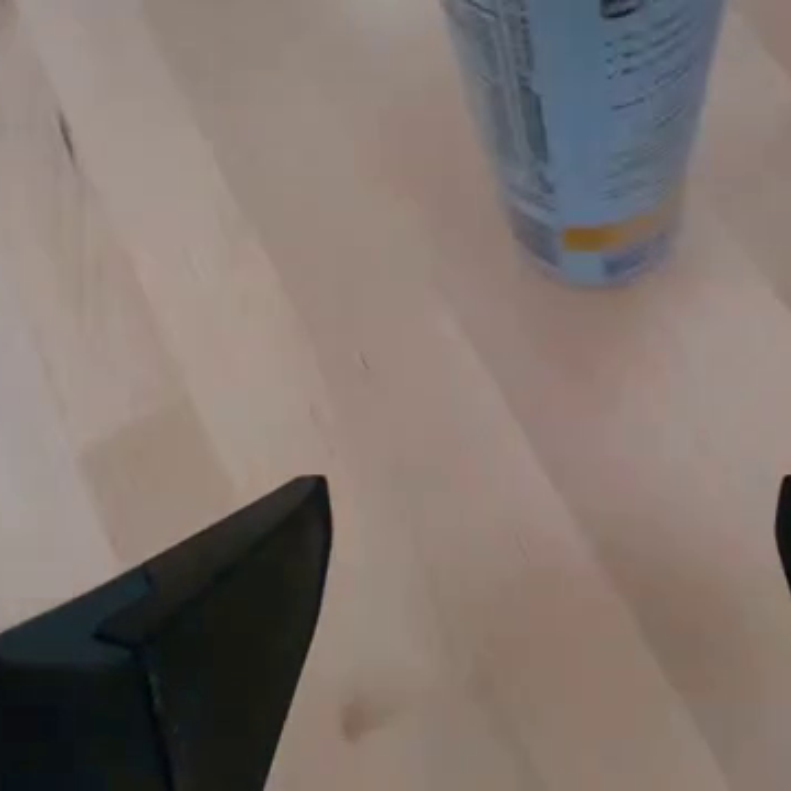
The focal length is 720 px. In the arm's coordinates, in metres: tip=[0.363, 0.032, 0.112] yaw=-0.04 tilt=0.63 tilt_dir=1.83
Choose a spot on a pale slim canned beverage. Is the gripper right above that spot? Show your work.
Pale slim canned beverage: at (585, 67)
Going straight down, the gripper lands at: (604, 544)
Gap right in the picture ≈ 0.006 m (measured parallel to the ground, though from here the point appears left of the landing spot)
Gap up in the picture ≈ 0.079 m
Picture right, in the arm's axes = (cos(yaw), sin(yaw)) = (cos(-0.04), sin(-0.04)) = (0.999, -0.040)
Picture up, in the arm's axes = (-sin(yaw), cos(yaw)) = (0.040, 0.999)
Move = gap right · picture right + gap up · picture up = 0.006 · (0.999, -0.040) + 0.079 · (0.040, 0.999) = (0.009, 0.079) m
New position = tip + move = (0.363, 0.032) + (0.009, 0.079) = (0.372, 0.111) m
Distance to move = √(0.009² + 0.079²) = 0.080 m
Lined up (within 0.02 m)? 0.080 ≥ 0.02, so no
